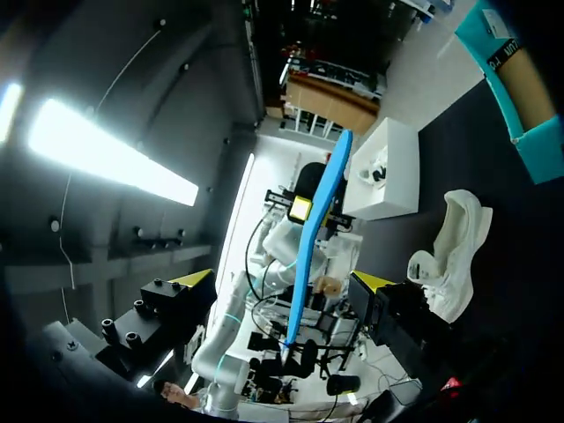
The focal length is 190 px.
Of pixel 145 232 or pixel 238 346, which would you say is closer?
pixel 145 232

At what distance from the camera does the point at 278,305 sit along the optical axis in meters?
2.054

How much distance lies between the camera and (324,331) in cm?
175.7

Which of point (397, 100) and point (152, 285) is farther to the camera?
point (397, 100)

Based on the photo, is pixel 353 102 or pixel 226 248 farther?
pixel 226 248

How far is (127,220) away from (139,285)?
4.409ft

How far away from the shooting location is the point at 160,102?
207.2cm

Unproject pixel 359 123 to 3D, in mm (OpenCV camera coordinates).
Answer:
(1496, -1641, 3174)

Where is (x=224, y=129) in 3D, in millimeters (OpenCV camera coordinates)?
(-1566, -2062, 4483)

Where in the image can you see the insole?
(321, 211)

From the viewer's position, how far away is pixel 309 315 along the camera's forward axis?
200.9cm

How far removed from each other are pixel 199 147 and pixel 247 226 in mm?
2394

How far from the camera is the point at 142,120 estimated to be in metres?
1.872

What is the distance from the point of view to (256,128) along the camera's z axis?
202.78 inches

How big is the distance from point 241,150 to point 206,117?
167.8cm

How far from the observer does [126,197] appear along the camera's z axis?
6.619 ft

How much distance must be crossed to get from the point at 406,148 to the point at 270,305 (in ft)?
6.958

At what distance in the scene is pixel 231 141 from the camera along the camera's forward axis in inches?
199.96
